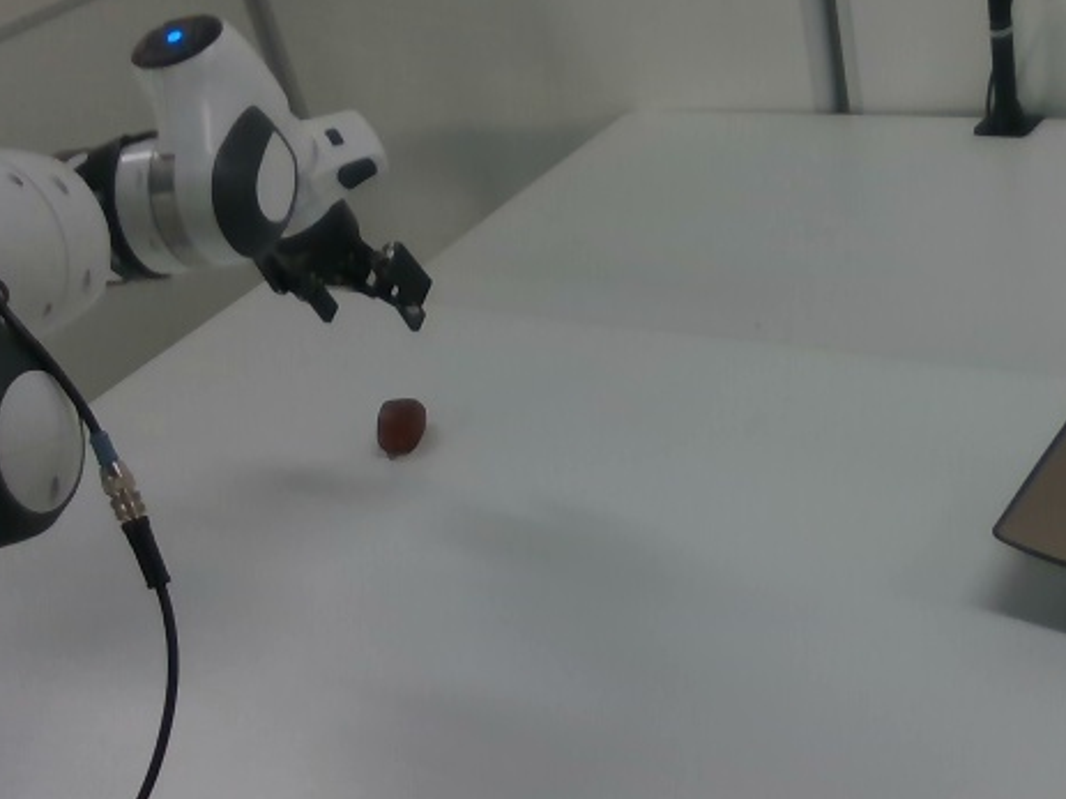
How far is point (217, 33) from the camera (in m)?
1.02
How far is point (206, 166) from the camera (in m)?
0.99
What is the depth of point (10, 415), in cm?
64.5
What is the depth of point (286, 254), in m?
1.17
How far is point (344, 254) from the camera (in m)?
1.19
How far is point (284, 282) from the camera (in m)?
1.27
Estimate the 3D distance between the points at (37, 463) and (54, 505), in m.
0.03
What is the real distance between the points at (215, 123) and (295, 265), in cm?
19.9
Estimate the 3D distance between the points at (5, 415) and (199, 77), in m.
0.43
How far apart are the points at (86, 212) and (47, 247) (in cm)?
3.7
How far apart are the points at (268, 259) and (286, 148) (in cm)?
21.0
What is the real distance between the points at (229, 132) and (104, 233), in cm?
22.7
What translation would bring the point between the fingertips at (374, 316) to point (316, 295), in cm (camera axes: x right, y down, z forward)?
-4.9, -1.8, -1.6
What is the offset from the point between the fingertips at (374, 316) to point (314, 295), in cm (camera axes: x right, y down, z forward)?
-5.1, -1.8, -1.8
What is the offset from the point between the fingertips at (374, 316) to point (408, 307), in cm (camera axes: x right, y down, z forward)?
4.2, -0.5, -4.5
